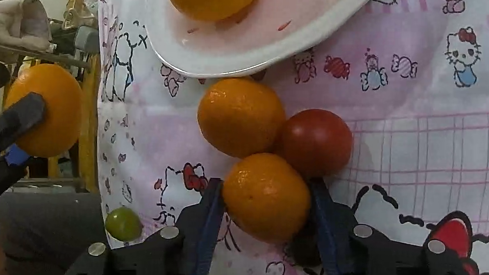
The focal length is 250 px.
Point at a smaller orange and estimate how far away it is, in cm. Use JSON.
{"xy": [266, 196], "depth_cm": 9.6}
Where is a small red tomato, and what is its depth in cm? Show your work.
Pixel: (313, 141)
Edge pixels: (289, 119), (344, 166)
Span in the image = sqrt((344 - 289)^2 + (166 - 119)^2) = 72 px
Actual span: about 3.1 cm
Depth = focal length * actual span / span in the image = 250 * 3.1 / 72 = 10.8 cm
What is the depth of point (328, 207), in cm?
9.3
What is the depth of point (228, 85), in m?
0.11
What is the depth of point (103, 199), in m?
0.21
